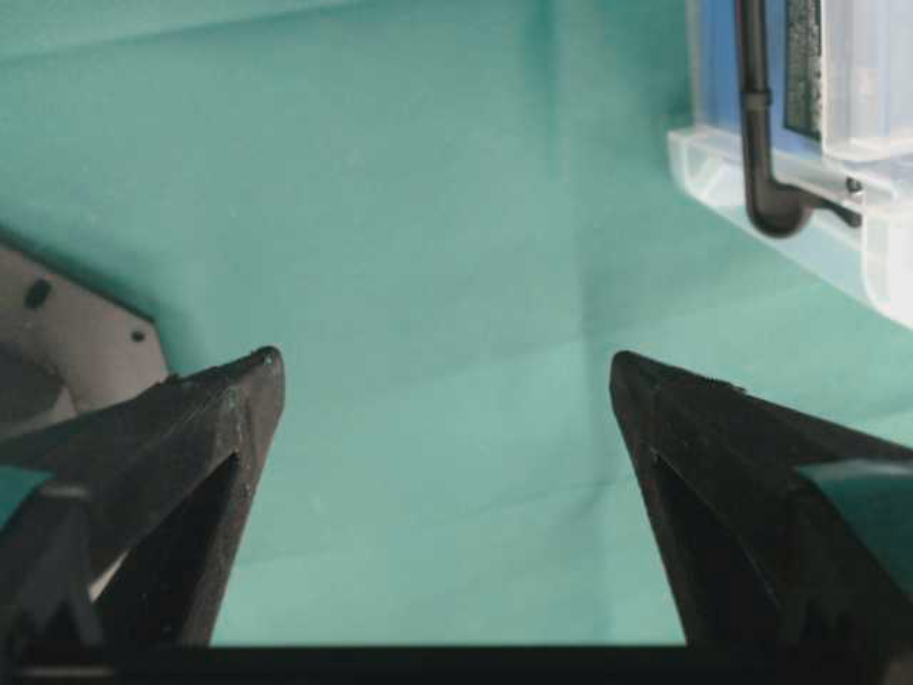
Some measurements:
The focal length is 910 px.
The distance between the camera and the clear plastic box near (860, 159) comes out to 24.1 cm.
